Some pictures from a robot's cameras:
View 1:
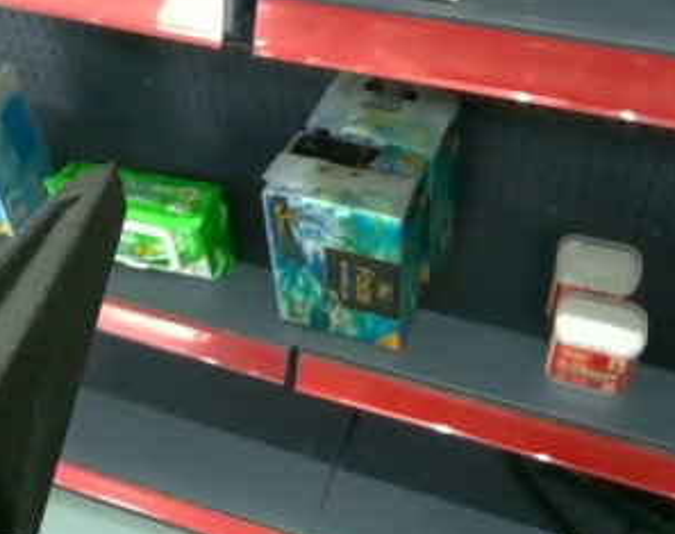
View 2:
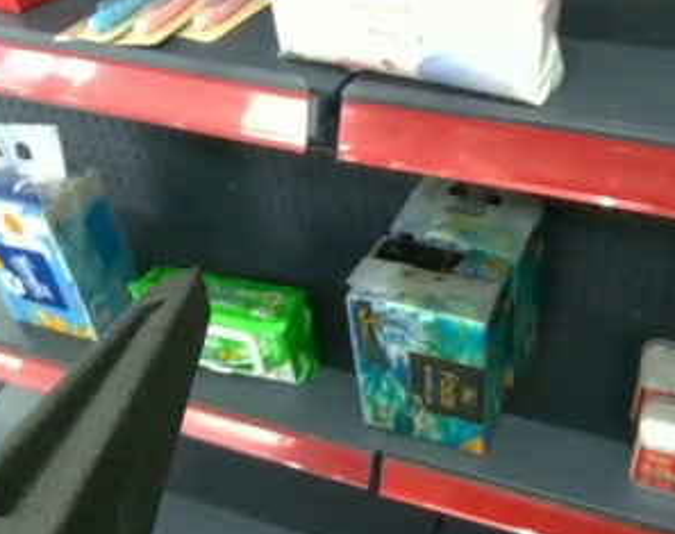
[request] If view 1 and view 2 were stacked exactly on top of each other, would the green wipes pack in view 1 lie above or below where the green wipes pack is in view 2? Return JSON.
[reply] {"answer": "above"}
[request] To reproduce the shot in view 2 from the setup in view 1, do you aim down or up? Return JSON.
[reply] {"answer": "up"}
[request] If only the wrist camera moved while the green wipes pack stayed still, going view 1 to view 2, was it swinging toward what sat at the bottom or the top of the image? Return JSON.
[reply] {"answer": "the top"}
